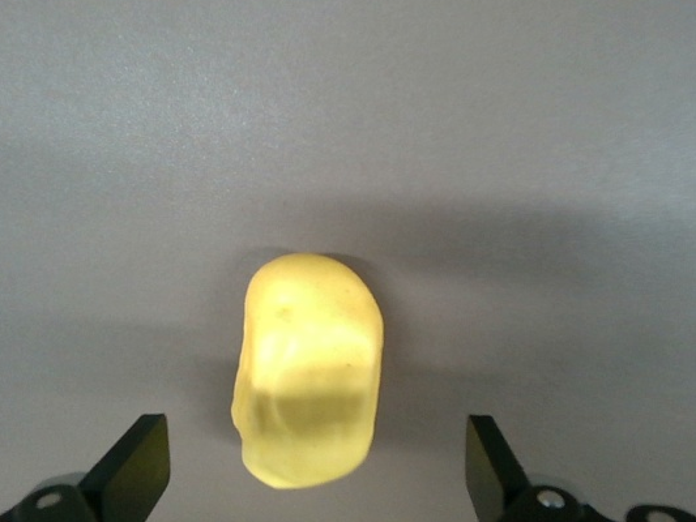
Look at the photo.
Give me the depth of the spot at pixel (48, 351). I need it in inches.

8.7 inches

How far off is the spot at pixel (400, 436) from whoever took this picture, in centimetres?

22.5 centimetres

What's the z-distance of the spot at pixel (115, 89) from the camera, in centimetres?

20.3 centimetres

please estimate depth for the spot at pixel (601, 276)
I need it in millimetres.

213 millimetres

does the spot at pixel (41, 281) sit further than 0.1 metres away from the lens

Yes

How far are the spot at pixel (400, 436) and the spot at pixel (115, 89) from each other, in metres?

0.190 metres

